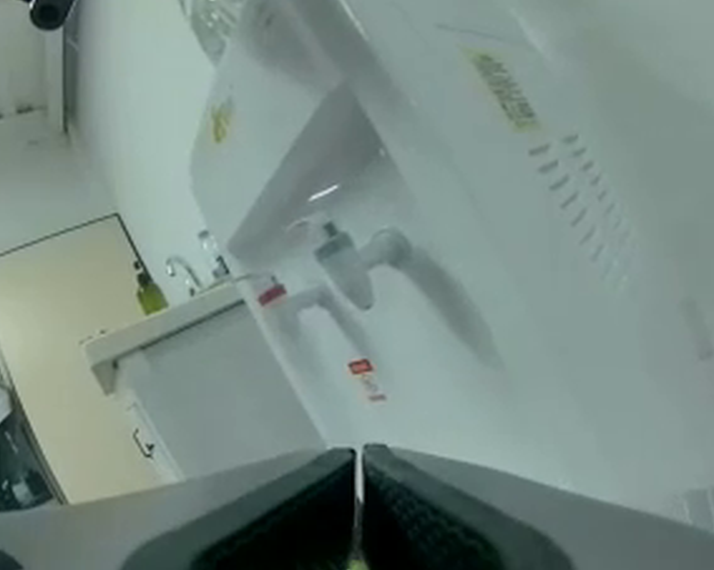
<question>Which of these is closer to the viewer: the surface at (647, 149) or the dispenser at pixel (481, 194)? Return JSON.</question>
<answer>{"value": "dispenser at pixel (481, 194)"}</answer>
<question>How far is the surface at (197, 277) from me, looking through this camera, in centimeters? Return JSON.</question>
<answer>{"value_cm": 134.4}</answer>
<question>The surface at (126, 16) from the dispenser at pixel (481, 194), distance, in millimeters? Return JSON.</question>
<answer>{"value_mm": 1747}</answer>
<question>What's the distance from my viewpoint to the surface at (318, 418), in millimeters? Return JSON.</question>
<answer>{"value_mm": 394}</answer>
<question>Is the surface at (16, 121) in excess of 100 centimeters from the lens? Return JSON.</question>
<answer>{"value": true}</answer>
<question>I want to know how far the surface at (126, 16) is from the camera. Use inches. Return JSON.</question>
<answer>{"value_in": 46.6}</answer>
